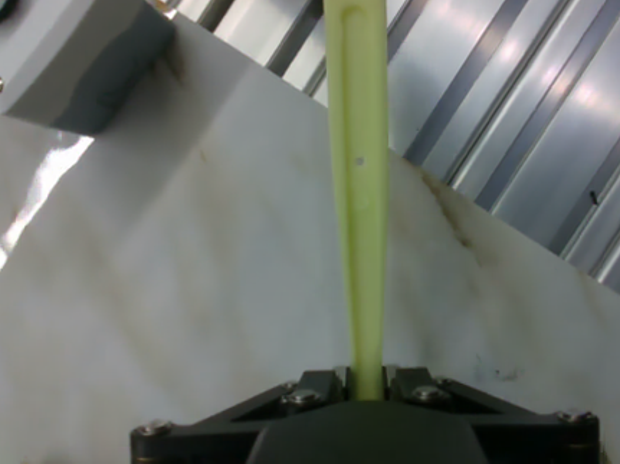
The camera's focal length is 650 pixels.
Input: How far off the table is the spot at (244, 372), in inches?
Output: 0.0
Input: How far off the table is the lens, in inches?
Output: 12.1
